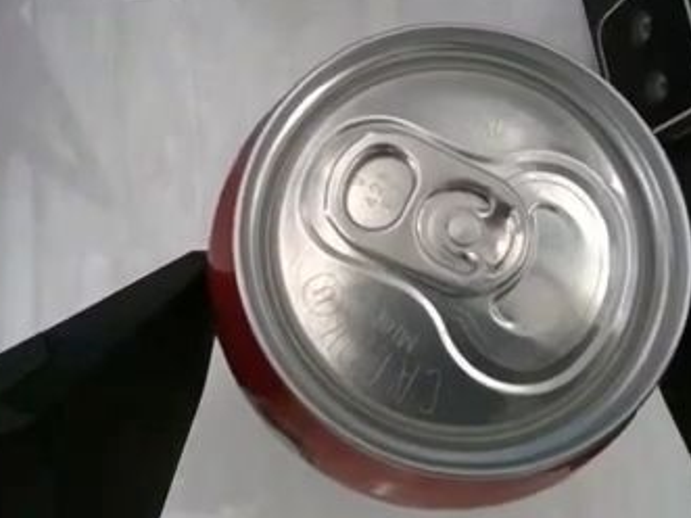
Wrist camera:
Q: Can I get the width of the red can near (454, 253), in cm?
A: around 6.0cm
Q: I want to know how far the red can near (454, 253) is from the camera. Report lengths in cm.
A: around 8.2cm
